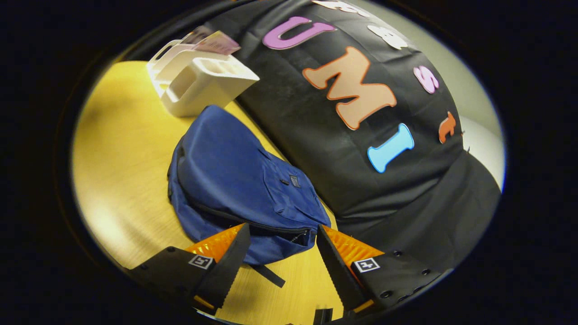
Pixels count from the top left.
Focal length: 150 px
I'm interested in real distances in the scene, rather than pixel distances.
Straight-line distance, pixel (360, 229) to pixel (228, 62): 115.6 centimeters.
Relative to the camera, pixel (360, 229) sits at a depth of 79.8 centimeters.
The distance from the camera to pixel (301, 114) is 58.6 centimeters.
In this photo, of pixel (275, 100) and pixel (228, 62), the more distant one is pixel (275, 100).
